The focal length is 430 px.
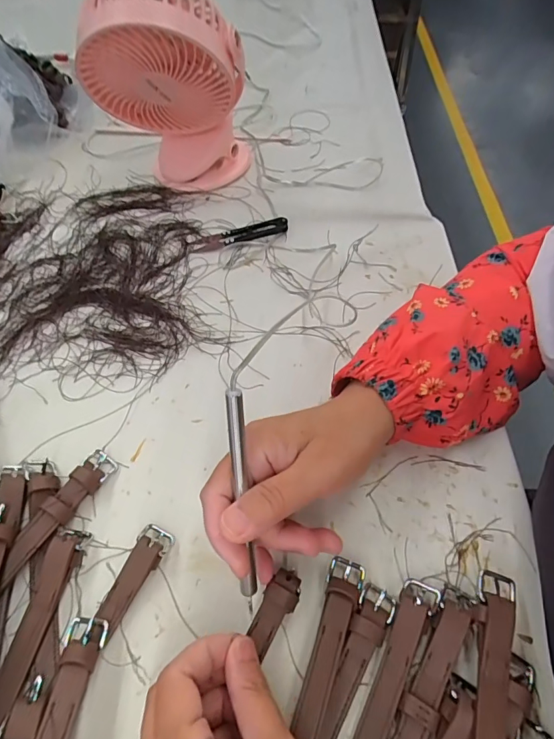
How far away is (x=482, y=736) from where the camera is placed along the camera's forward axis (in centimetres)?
22.0

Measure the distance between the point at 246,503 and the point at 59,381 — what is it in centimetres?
21.4

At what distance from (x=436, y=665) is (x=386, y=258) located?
13.28 inches

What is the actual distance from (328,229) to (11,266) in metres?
0.316

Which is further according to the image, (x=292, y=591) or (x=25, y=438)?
(x=25, y=438)

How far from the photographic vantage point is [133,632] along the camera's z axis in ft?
0.868

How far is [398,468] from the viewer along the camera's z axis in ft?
1.053

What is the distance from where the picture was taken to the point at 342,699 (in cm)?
24.0

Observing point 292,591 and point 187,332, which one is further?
point 187,332

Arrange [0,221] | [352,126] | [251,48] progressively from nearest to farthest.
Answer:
1. [0,221]
2. [352,126]
3. [251,48]

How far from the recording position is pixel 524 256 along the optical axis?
1.099 ft

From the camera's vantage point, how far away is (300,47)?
2.132 ft

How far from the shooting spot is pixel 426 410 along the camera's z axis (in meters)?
0.284

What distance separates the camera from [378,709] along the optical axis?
23.7cm

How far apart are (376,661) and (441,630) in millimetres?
42

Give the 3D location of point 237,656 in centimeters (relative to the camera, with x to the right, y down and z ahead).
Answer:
(-2.1, 15.1, 22.9)

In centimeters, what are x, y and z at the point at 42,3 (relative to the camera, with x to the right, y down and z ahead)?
(-40.0, -62.4, 74.0)

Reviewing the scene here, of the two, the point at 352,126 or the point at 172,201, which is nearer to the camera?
the point at 172,201

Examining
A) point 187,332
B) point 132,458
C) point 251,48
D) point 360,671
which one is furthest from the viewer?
point 251,48

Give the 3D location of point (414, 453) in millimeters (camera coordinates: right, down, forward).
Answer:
(103, 63, 326)

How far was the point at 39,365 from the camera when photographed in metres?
0.360

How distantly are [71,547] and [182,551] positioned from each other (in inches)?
2.72

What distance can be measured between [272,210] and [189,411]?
0.237m
